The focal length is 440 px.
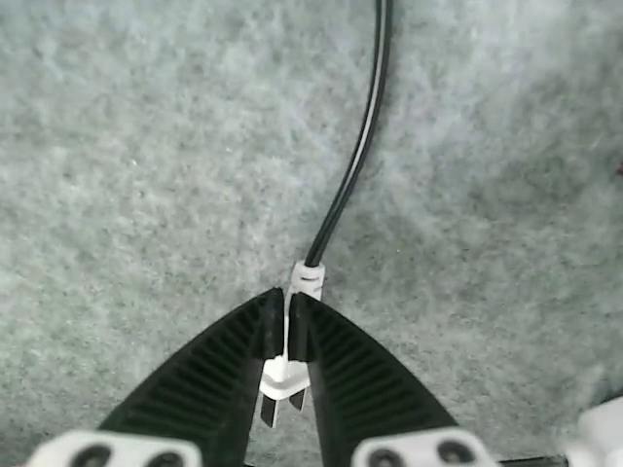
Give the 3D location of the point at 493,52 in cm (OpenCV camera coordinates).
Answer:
(3.8, -4.0, 9.8)

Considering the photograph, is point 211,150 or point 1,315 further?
point 1,315

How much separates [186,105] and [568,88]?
0.089 m

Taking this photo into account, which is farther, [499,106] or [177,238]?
[177,238]

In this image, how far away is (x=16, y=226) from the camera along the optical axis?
125mm

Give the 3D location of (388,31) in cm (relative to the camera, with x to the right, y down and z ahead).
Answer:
(1.5, -4.4, 9.6)

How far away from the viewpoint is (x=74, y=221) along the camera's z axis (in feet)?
0.404

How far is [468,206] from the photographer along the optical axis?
0.116 meters

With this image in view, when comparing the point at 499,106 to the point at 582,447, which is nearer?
the point at 499,106

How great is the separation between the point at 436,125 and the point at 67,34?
0.088 metres

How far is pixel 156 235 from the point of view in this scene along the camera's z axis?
0.408ft

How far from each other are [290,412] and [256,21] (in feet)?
0.414

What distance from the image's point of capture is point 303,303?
0.119 m

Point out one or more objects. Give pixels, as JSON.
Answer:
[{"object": "two-prong plug", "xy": [284, 372]}]

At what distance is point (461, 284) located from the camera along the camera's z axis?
0.129 m

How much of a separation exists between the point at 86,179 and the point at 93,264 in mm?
27

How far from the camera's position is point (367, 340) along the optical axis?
0.105 metres

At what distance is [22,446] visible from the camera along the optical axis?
0.177 m
